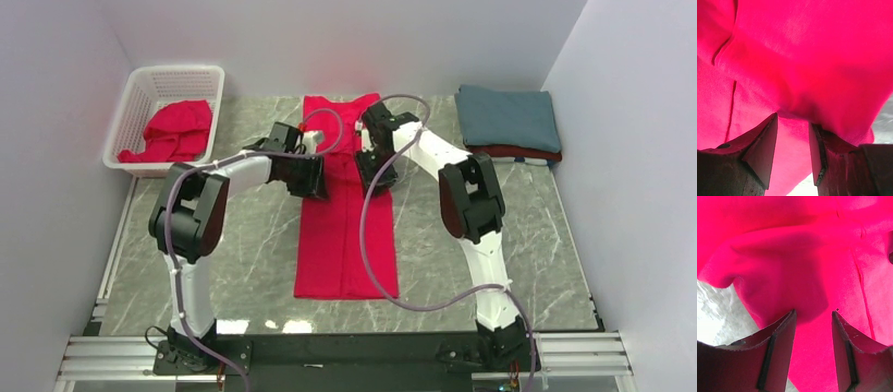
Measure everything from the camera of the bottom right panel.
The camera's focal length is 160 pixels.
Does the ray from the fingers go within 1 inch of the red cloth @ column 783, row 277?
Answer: no
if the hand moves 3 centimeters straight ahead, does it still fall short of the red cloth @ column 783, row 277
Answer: no
